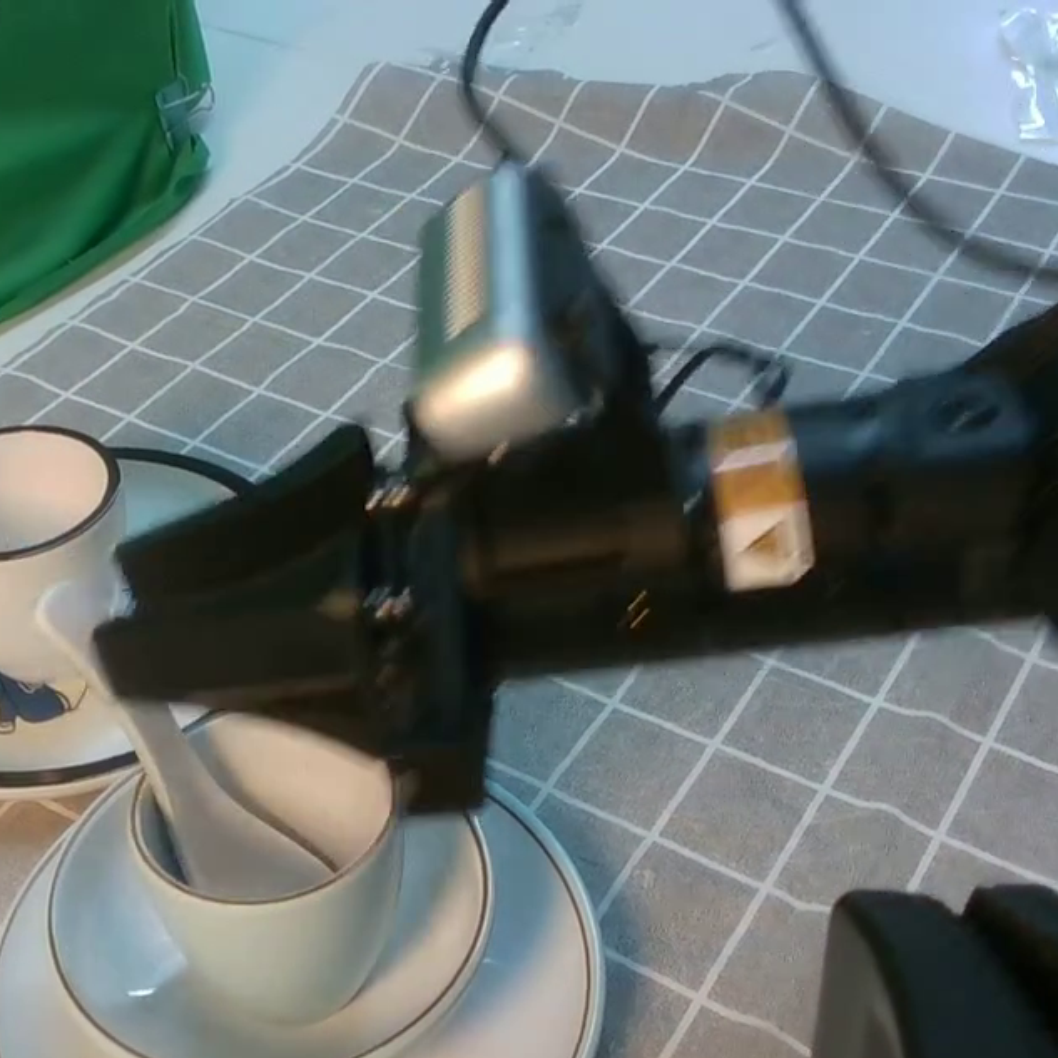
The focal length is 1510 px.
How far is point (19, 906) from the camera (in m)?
0.470
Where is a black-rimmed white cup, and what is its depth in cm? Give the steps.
Location: (10, 515)
Opposite edges: (10, 428), (10, 677)
Span in pixels = 677 - 428 = 249 px
Actual span: about 9.0 cm
Depth = focal length * actual span / span in pixels = 1510 * 9.0 / 249 = 54.6 cm
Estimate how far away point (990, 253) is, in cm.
76.2
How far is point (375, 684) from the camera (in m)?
0.324
